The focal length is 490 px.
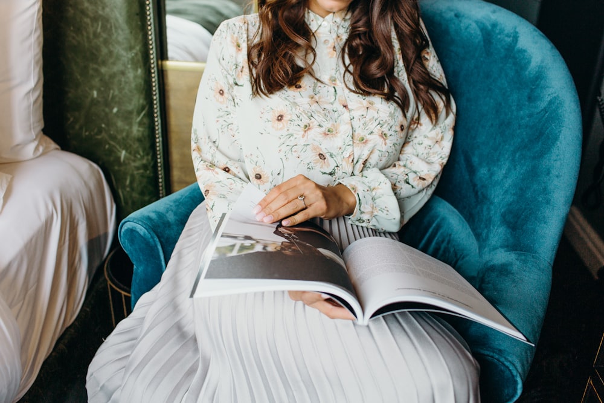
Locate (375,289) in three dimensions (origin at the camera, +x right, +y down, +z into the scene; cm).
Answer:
(10, 12, 69)

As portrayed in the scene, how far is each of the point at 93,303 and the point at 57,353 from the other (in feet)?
0.62

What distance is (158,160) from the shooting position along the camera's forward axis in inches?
59.5

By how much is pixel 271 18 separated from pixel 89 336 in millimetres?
994

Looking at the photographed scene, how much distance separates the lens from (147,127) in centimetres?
144

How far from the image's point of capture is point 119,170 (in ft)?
4.85

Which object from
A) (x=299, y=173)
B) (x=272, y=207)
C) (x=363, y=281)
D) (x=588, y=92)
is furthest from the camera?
(x=588, y=92)

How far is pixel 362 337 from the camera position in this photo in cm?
77

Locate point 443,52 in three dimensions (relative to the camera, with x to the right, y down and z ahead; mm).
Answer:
(345, -365, 1211)

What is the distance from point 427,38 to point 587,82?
0.68 meters

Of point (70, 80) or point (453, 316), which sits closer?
point (453, 316)

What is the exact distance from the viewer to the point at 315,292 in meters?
0.78

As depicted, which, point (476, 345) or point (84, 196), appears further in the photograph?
point (84, 196)

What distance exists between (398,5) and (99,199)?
97 cm

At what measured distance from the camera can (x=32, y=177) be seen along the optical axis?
1.21 meters

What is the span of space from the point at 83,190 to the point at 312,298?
839 mm

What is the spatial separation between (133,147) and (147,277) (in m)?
0.50

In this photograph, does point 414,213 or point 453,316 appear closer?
point 453,316

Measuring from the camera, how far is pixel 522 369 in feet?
2.41

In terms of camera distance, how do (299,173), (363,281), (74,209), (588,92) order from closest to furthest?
(363,281) → (299,173) → (74,209) → (588,92)

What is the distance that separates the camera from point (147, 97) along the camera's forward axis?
141 cm

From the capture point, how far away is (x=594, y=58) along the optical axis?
4.79ft

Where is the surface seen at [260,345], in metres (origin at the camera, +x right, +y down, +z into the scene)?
(-0.07, 0.23, 0.80)
